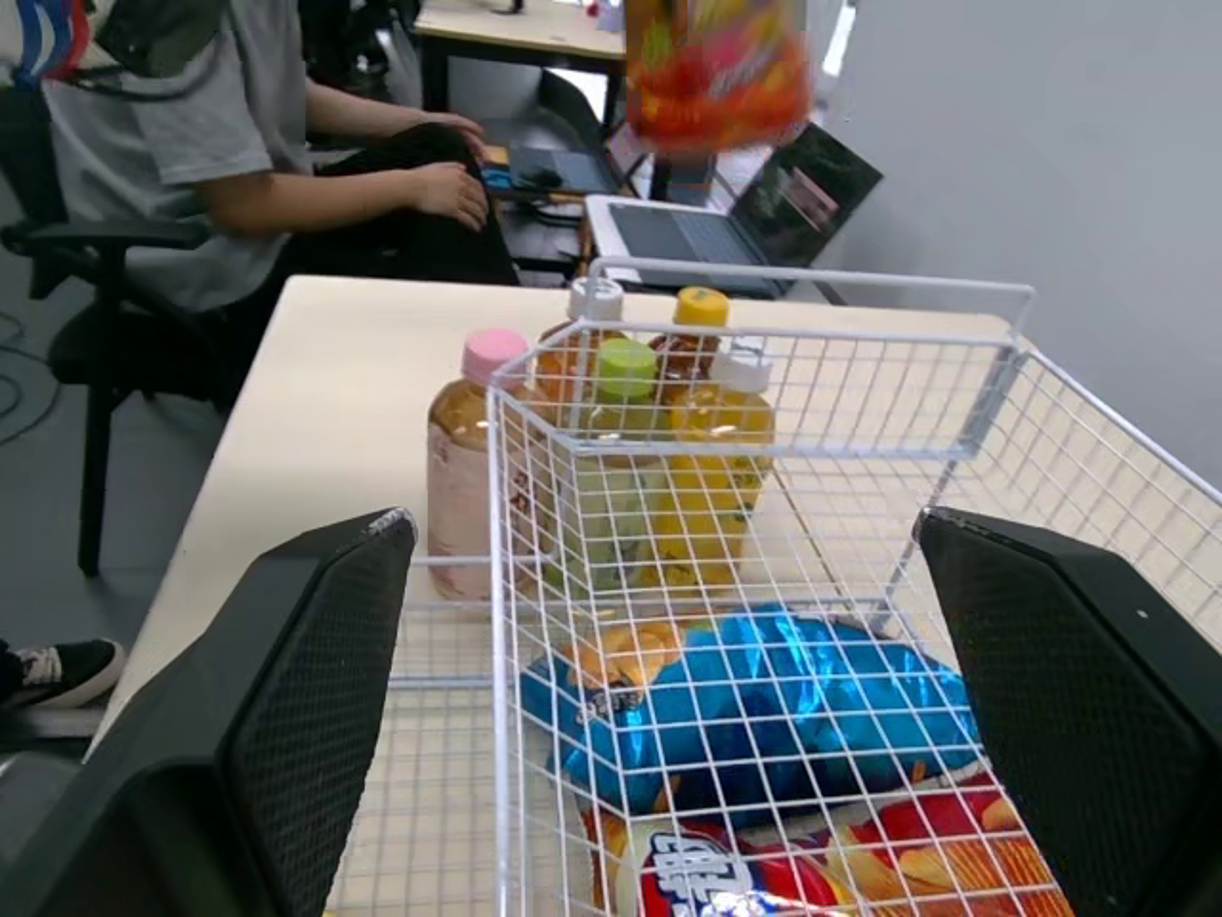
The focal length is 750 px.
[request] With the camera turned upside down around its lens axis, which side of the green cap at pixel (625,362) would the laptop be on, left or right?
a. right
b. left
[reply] b.
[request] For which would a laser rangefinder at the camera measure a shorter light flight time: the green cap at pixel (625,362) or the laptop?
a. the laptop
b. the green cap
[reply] b.
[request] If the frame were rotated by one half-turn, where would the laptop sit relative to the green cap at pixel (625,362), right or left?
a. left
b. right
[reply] a.
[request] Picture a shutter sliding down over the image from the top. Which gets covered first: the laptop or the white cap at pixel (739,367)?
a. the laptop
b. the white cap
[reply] a.
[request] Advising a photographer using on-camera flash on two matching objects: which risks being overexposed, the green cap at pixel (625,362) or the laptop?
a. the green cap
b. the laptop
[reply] a.
